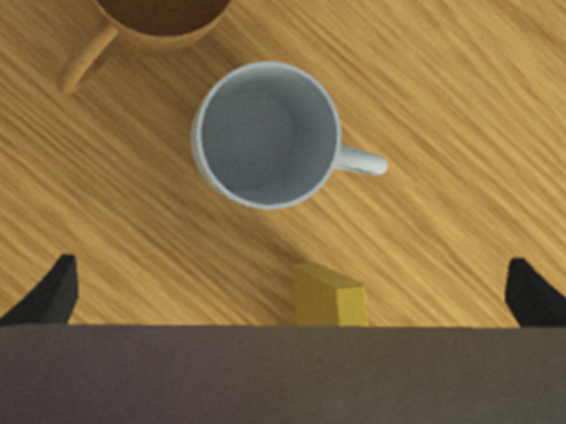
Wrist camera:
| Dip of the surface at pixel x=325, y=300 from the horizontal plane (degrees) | 90 |
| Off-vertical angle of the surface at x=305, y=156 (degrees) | 7 |
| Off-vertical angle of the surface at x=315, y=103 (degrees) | 2 |
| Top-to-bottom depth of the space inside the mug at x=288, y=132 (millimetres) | 65 |
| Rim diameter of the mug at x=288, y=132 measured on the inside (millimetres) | 68 |
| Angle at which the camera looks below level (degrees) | 76 |
